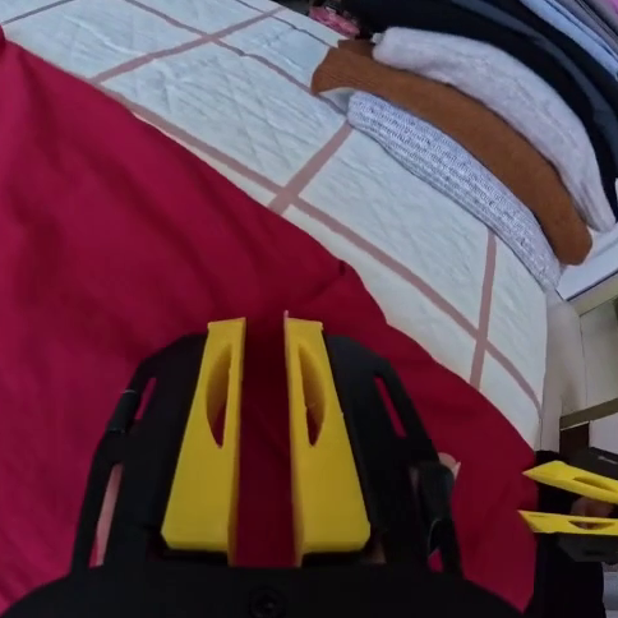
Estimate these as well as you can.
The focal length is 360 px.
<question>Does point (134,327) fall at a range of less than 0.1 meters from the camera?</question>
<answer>no</answer>
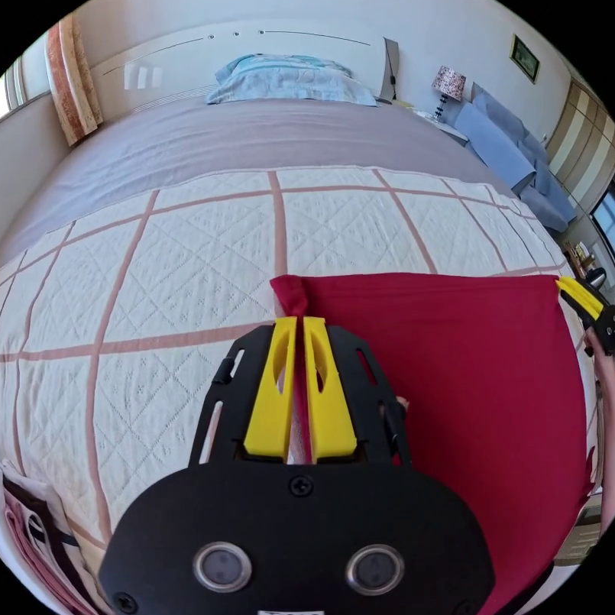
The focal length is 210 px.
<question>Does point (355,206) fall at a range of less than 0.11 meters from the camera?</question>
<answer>no</answer>
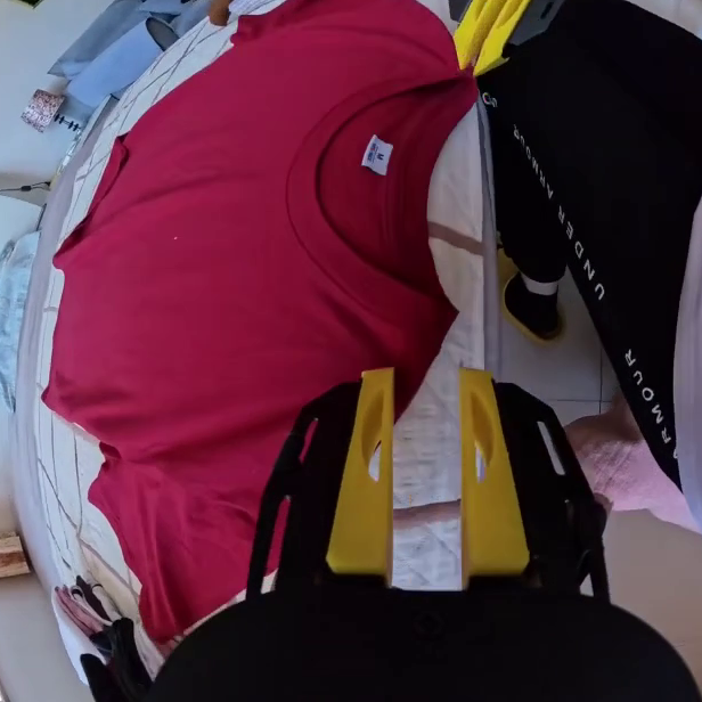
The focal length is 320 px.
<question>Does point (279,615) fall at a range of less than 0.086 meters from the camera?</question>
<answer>yes</answer>
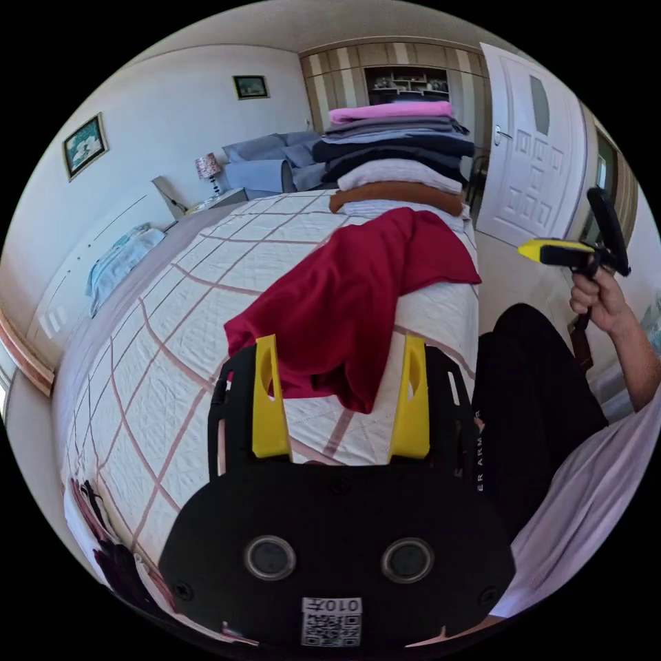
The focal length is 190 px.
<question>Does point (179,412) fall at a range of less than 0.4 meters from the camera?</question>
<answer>yes</answer>
